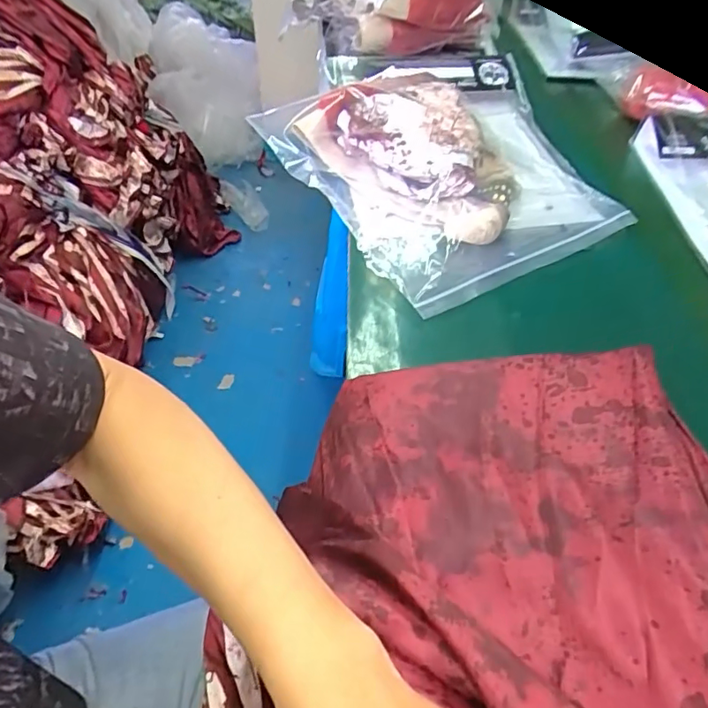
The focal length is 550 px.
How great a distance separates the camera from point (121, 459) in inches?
11.89

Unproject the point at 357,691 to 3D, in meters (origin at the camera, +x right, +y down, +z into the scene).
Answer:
(0.001, 0.147, 0.239)

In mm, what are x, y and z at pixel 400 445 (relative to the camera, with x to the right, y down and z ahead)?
(35, 69, 416)

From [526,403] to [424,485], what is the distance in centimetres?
11.1

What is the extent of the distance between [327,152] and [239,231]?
1313 millimetres

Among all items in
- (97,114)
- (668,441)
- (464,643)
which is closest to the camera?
(464,643)

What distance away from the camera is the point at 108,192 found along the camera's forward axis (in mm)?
1479

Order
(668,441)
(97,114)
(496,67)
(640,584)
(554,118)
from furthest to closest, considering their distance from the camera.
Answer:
1. (97,114)
2. (554,118)
3. (496,67)
4. (668,441)
5. (640,584)

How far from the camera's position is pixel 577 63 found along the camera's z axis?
0.934 meters

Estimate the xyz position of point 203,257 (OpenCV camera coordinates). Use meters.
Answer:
(-0.504, -0.324, 1.843)

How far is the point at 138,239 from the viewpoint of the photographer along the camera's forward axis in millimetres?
1538

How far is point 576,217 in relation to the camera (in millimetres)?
627

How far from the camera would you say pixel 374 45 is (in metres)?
0.915

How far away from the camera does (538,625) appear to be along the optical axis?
31.7 cm

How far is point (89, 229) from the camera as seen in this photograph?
4.665 ft

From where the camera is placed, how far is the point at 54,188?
4.643 feet

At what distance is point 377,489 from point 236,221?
179.0 centimetres

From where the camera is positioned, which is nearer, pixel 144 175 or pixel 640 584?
pixel 640 584

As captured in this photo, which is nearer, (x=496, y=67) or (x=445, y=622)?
(x=445, y=622)

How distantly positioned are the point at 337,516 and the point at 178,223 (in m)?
1.515

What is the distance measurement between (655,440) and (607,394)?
0.049m

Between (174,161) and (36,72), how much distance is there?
413 millimetres

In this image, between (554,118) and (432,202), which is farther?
(554,118)
